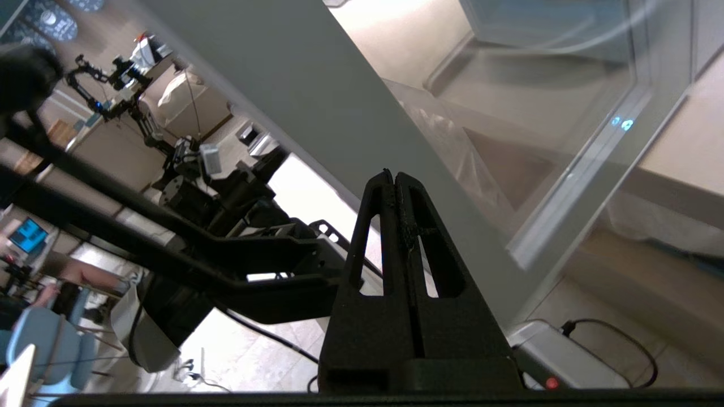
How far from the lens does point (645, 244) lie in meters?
0.821

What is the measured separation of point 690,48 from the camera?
41.6cm

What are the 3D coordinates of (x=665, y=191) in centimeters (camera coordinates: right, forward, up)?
(35.9, 43.8, 1.7)

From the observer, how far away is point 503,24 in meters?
0.661

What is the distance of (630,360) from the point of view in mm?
973

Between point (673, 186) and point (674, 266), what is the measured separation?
0.489 m

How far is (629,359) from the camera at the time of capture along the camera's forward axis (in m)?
0.976

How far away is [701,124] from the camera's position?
1.410 ft

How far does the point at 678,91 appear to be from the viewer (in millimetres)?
451

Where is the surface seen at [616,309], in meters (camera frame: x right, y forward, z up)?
(0.725, 1.055, -0.298)

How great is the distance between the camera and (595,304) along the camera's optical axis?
1.096 meters

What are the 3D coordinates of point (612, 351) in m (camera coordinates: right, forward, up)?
(0.680, 1.008, -0.399)

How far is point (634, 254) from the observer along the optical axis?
2.748ft
